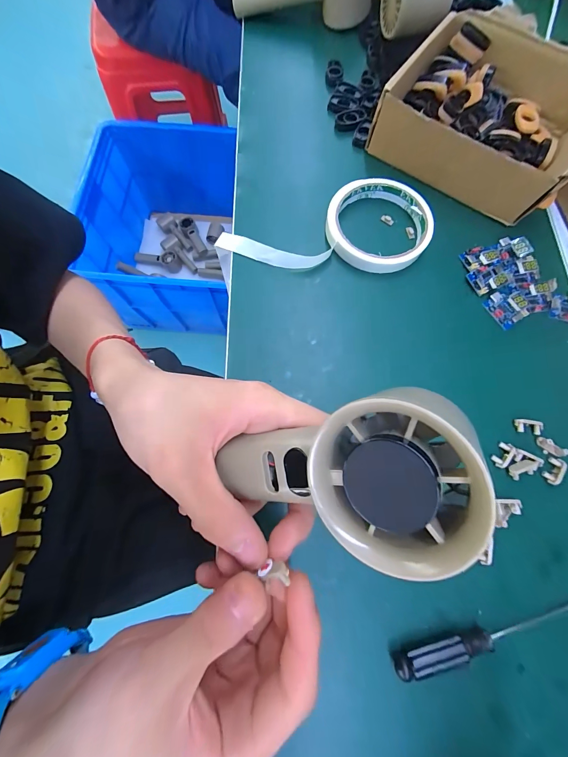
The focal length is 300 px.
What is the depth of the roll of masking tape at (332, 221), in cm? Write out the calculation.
Endpoints: (220, 236), (433, 236)
Real size ≈ 19.4 cm
Size in pixels = 433 - 220 = 213 px
Depth = focal length * real size / size in pixels = 300 * 19.4 / 213 = 27.3 cm
